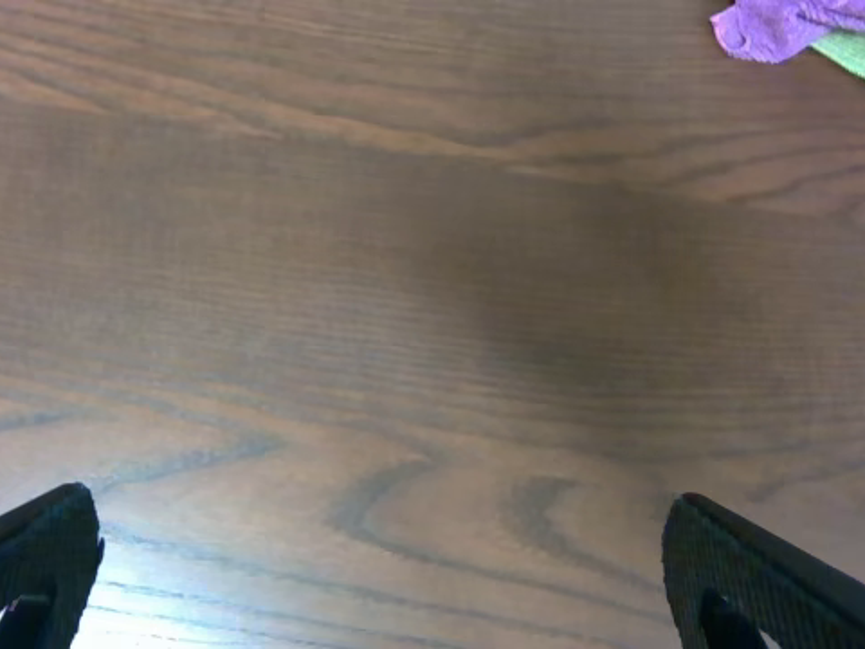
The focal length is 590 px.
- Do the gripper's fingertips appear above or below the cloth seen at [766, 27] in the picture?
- Below.
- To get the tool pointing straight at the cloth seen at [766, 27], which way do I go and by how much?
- 254 millimeters to the right, 89 millimeters up.
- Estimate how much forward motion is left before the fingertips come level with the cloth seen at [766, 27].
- Around 354 millimeters.
